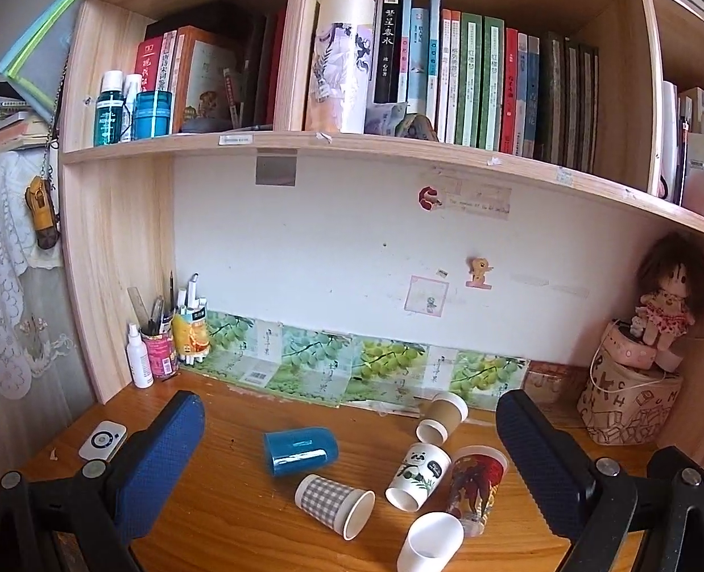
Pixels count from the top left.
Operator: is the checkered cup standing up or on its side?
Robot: on its side
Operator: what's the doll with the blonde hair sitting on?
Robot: its hair is dark brown, not blonde; it's on top of a patterned basket or bag
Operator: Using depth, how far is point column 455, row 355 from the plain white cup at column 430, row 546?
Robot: Straight line: 41.7 cm.
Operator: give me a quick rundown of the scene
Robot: A wooden desk with several cups scattered across it, most of them tipped over, between two dark gripper fingers. A shelf of books and bottles runs above, with a white wall behind. Pens and a small spray bottle are at the left, and a doll is at the right.
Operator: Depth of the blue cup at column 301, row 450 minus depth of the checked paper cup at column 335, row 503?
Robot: By about 9.2 cm.
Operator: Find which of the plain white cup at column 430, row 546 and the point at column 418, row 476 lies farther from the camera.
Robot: The point at column 418, row 476 is the more distant one.
